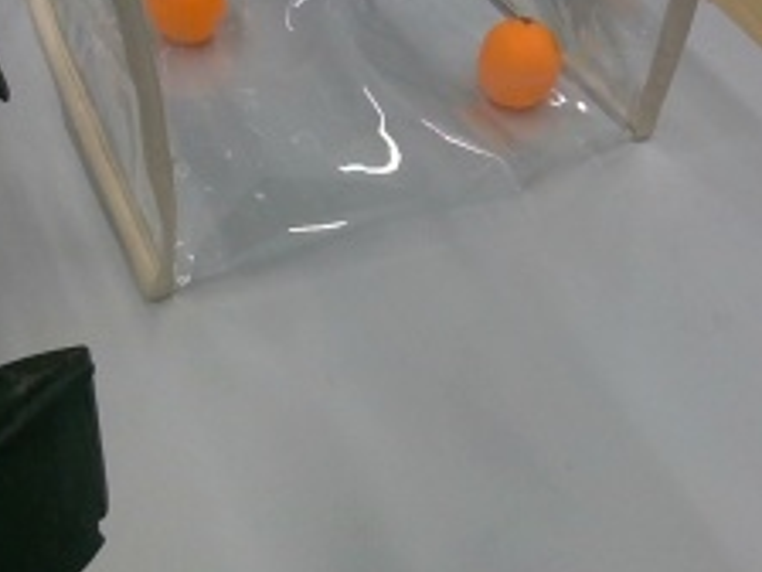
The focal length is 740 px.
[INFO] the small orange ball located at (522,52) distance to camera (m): 0.333
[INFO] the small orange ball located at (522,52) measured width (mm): 37
